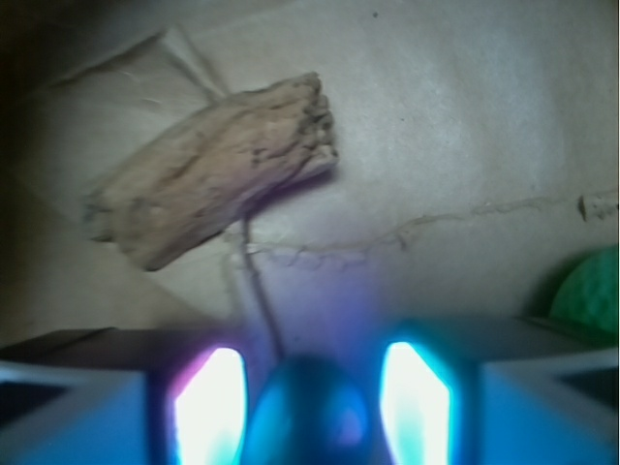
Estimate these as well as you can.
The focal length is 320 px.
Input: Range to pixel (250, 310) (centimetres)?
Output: 8.0 centimetres.
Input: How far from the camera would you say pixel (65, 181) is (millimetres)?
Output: 84 millimetres.
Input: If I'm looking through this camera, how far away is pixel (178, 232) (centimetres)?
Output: 6.9 centimetres.
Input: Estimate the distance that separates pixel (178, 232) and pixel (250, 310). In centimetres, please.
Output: 2.6 centimetres.
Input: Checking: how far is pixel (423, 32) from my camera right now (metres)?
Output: 0.071 metres.
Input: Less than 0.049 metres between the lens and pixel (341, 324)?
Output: No.
